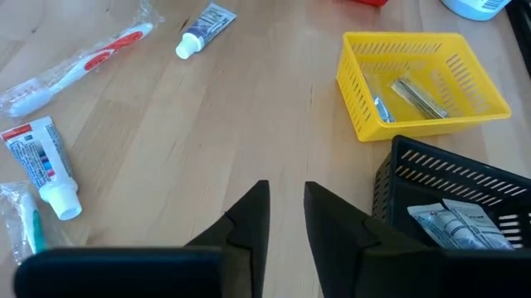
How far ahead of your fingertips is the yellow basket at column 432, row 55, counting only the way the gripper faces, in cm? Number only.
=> 24.3
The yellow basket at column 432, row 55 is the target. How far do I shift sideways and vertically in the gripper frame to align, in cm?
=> right 19.1 / up 4.8
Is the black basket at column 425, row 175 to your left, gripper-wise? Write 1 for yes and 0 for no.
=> 0
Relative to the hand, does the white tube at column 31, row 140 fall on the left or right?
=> left
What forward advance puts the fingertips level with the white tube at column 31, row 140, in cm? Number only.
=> 11.7
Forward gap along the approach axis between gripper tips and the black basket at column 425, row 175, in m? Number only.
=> 0.140
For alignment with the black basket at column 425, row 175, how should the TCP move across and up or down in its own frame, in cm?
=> right 14.7 / down 6.1
